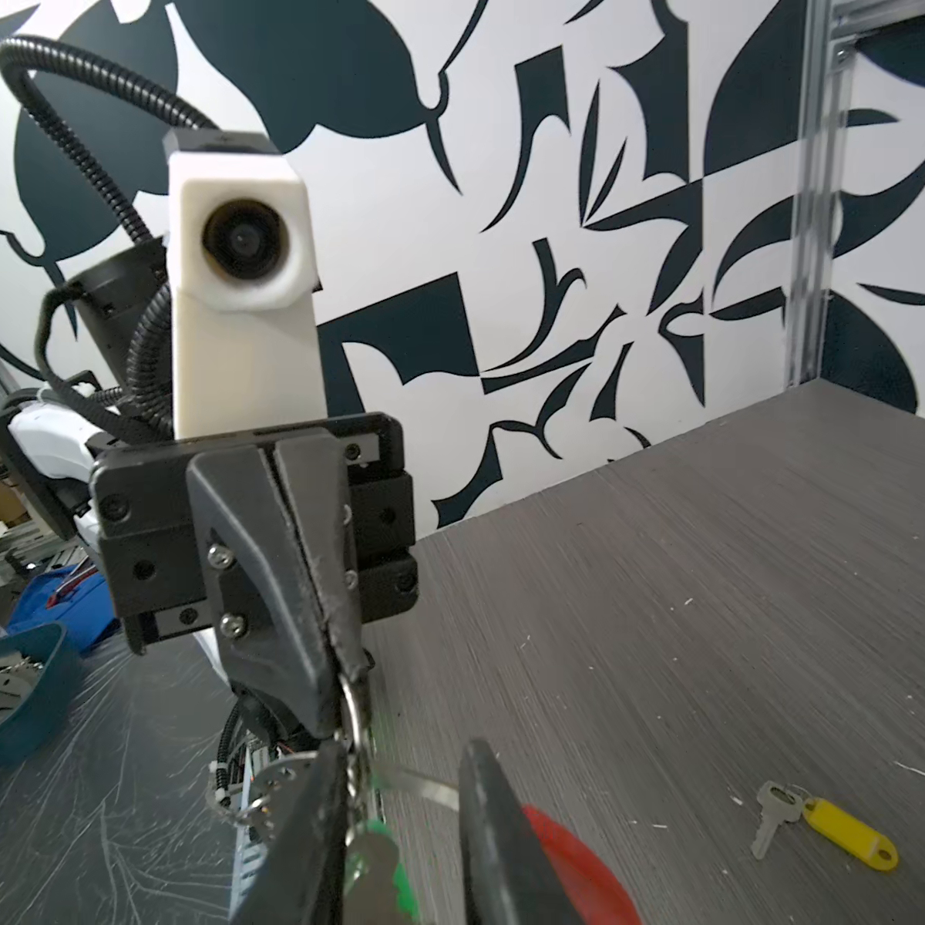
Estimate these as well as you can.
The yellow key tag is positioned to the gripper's right.
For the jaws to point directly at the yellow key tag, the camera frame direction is down.
